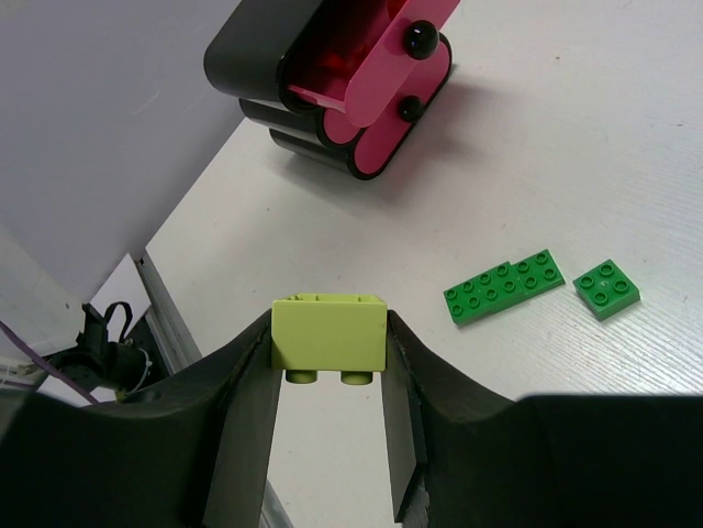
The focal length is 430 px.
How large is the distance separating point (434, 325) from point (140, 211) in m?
0.658

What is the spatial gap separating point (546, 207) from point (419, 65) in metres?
0.220

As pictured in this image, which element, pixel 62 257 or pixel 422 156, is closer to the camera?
pixel 422 156

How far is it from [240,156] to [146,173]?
190 millimetres

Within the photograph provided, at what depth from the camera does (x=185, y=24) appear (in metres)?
0.716

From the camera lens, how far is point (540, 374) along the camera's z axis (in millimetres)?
332

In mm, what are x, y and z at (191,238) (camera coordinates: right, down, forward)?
(-272, -55, 728)

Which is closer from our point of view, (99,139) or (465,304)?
(465,304)

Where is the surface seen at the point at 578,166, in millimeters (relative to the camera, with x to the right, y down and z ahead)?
(205, -94, 387)

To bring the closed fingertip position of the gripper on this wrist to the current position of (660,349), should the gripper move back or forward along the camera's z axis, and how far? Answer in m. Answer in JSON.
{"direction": "forward", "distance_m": 0.146}

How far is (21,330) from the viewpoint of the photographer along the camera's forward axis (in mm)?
470

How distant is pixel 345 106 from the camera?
381 millimetres

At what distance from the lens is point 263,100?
0.440 meters

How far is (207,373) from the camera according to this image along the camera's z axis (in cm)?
8.9

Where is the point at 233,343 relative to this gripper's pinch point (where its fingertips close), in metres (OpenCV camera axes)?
(-0.024, 0.002, -0.041)

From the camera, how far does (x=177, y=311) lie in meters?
0.659

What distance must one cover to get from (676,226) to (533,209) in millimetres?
109

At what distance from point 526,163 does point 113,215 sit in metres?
0.721

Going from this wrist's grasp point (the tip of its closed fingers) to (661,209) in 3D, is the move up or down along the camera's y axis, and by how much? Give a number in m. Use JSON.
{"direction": "up", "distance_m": 0.064}

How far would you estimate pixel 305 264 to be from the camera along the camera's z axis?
1.766ft

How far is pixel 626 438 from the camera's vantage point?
0.032 metres

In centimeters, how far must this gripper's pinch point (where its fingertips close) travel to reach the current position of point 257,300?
43.0

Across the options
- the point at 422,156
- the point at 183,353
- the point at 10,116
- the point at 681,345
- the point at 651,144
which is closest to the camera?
the point at 681,345

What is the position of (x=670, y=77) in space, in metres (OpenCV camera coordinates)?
(0.279, -0.169, 0.372)

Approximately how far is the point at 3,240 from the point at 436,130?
472 mm

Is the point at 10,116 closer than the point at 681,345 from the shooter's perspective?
No

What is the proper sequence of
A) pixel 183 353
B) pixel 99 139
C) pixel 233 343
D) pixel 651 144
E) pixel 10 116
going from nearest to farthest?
pixel 233 343 < pixel 651 144 < pixel 183 353 < pixel 10 116 < pixel 99 139
